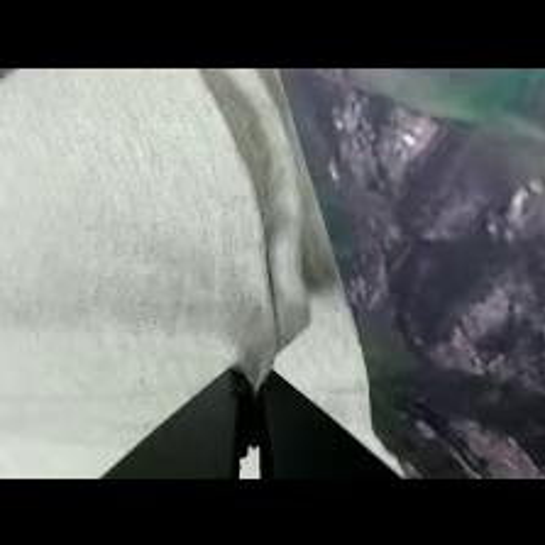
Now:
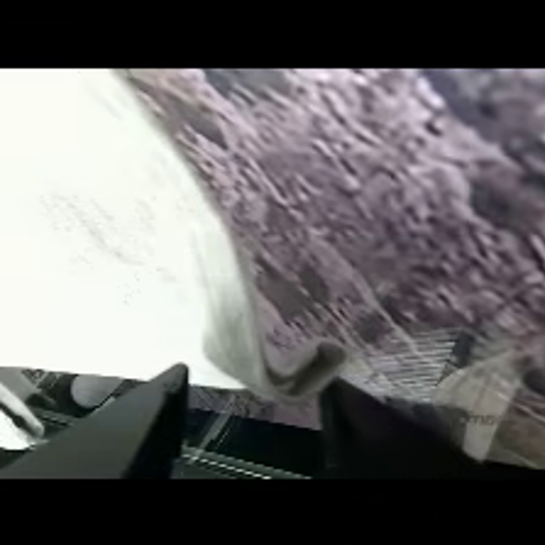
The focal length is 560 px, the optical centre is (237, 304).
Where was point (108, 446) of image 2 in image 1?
on the gripper
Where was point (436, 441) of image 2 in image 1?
on the gripper
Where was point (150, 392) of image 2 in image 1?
on the gripper
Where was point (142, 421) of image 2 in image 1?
on the gripper
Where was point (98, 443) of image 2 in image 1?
on the gripper
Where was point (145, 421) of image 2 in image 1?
on the gripper
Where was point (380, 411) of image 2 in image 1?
on the gripper
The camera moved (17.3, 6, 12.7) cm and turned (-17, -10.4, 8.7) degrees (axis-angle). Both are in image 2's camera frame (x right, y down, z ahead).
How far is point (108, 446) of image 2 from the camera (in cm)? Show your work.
Same point in image 1: it moves with the camera, so can't triangulate
Estimated depth: about 13.6 cm
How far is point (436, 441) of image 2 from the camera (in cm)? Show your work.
Same point in image 1: it moves with the camera, so can't triangulate
Estimated depth: about 14.3 cm
